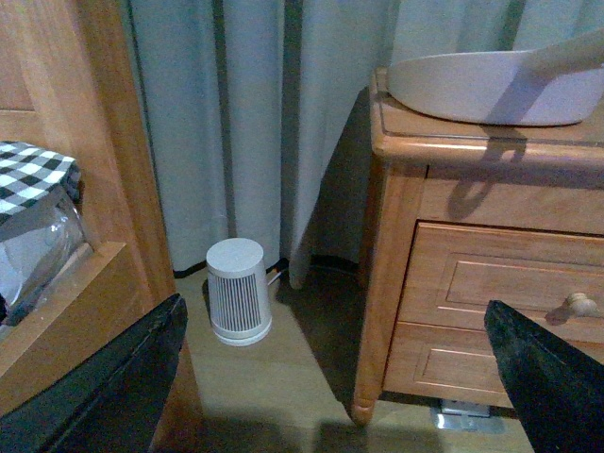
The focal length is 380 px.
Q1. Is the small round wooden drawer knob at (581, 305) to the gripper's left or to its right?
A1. Right.

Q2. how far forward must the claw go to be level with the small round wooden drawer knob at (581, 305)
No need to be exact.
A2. About 0.23 m.

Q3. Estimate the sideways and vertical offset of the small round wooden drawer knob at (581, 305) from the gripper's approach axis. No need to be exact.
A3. 0.29 m right / 0.20 m down.

